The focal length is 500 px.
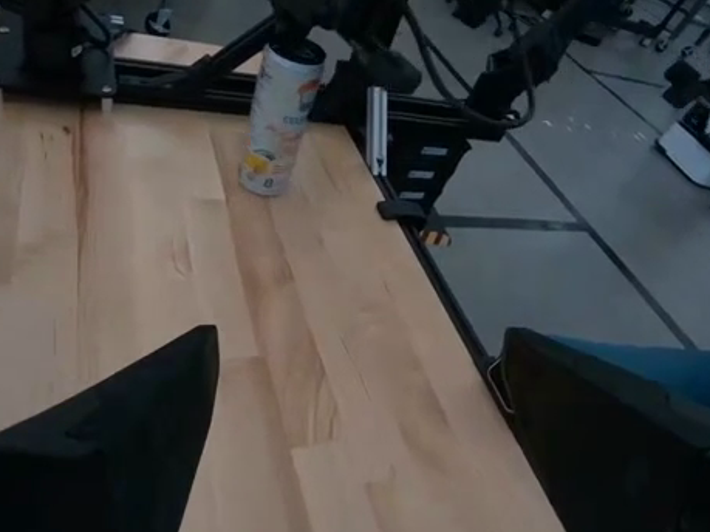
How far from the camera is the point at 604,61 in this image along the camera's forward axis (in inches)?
189.00

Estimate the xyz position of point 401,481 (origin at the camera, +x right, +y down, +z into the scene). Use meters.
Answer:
(0.034, 0.159, 0.370)

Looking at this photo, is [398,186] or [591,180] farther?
[591,180]

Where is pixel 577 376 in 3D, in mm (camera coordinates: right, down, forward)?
(37, 18, 85)

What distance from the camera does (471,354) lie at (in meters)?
0.483

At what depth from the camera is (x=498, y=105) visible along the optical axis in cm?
79.3

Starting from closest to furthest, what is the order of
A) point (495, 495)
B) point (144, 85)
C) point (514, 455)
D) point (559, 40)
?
1. point (495, 495)
2. point (514, 455)
3. point (144, 85)
4. point (559, 40)

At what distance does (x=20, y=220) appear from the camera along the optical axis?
41.1cm

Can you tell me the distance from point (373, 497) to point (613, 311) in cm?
202.8

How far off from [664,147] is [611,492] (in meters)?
4.128

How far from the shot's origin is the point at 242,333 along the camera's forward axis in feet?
1.350

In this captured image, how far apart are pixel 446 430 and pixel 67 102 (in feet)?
1.712

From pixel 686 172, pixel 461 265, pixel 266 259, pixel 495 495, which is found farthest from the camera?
pixel 686 172

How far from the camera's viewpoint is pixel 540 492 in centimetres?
40.7

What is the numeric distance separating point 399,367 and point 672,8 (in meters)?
6.349

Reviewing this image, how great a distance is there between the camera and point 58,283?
38.3cm

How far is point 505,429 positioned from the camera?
1.437 ft

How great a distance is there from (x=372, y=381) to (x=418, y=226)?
241 millimetres

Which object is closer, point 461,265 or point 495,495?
point 495,495

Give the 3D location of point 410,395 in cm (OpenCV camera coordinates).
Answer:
(4.7, 11.0, 42.8)

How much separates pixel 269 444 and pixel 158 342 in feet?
0.383

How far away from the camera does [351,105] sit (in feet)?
2.245

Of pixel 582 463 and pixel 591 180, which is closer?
pixel 582 463
